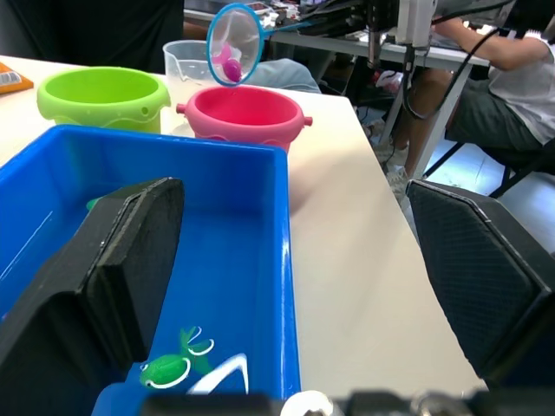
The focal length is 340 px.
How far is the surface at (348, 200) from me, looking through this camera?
It's about 39.2 cm away.
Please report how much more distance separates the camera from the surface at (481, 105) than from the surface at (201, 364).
107.1 cm more distance.
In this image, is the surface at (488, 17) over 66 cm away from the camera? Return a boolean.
false
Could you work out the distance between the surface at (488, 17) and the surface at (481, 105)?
Straight line: 104.2 cm.
